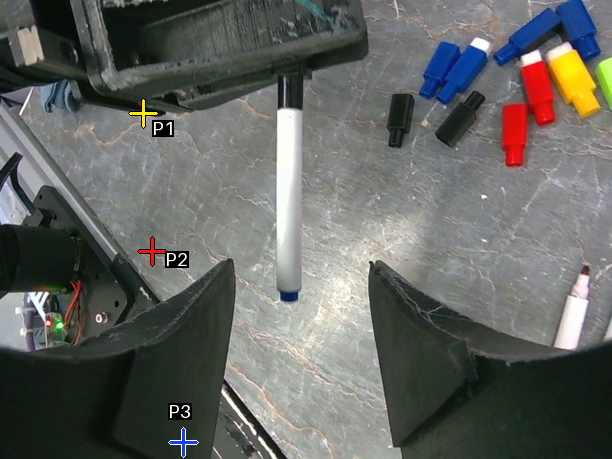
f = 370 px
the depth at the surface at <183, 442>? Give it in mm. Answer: 86 mm
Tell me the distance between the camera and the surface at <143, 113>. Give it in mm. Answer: 153 mm
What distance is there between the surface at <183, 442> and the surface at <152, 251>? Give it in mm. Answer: 278 mm
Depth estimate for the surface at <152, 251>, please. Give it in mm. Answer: 339 mm
